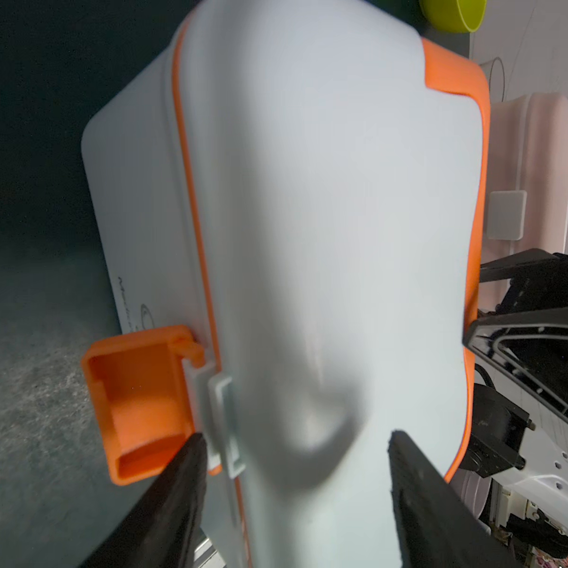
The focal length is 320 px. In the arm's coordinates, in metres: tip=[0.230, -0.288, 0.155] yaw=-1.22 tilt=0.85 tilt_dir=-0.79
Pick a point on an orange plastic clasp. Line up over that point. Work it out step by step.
Orange plastic clasp: at (137, 408)
Spot straight below the gripper: (296, 455)
Error right in the image ≈ -0.028 m
Error up in the image ≈ 0.007 m
Image right, in the arm's axes = (cos(yaw), sin(yaw)) = (cos(-1.22), sin(-1.22)) = (0.344, -0.939)
Image up, in the arm's axes = (-sin(yaw), cos(yaw)) = (0.939, 0.344)
Move = error right × image right + error up × image up = -0.028 × (0.344, -0.939) + 0.007 × (0.939, 0.344) = (-0.003, 0.029) m
Goal = tip + move = (0.230, -0.288) + (-0.003, 0.029) = (0.227, -0.259) m
Distance to move = √((-0.003)² + 0.029²) = 0.029 m
Already lined up (within 0.02 m)? 0.029 ≥ 0.02, so no
